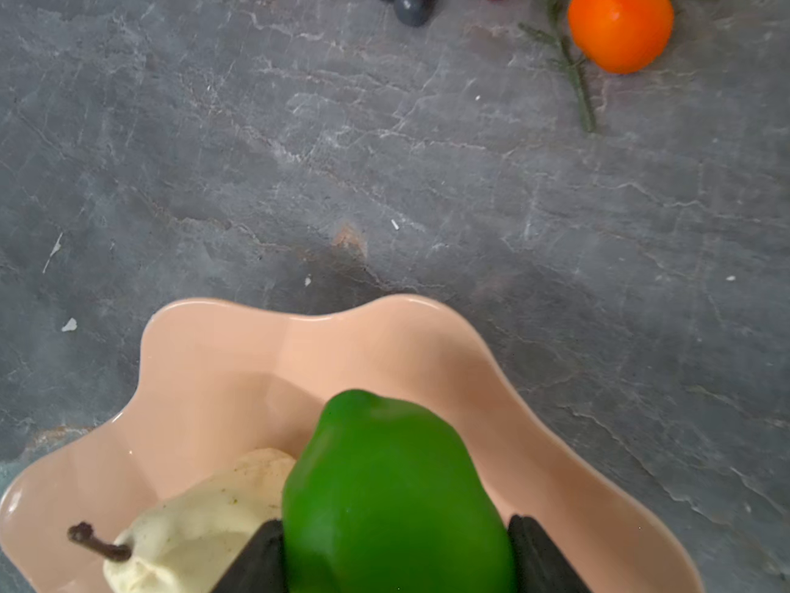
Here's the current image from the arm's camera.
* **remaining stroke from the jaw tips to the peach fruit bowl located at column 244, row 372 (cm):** 8.1
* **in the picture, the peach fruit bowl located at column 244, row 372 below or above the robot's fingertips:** above
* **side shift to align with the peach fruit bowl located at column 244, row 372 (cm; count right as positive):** -6.1
